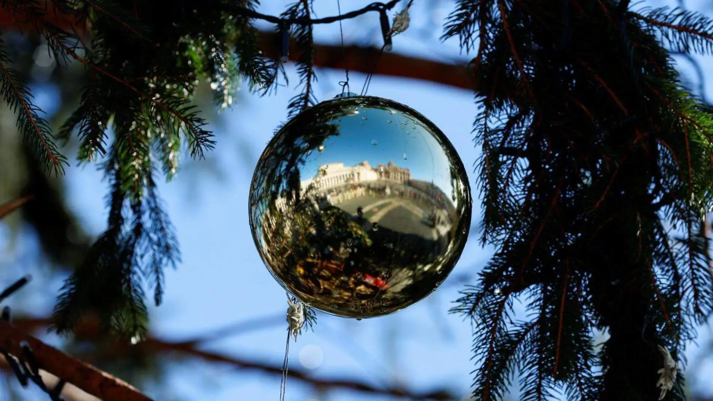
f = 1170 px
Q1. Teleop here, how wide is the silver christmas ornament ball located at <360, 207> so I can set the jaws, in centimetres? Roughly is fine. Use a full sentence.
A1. The silver christmas ornament ball located at <360, 207> is roughly 10 cm across.

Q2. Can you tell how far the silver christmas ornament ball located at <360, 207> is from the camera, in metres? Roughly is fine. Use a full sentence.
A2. The distance between the lens and the silver christmas ornament ball located at <360, 207> is 0.52 m.

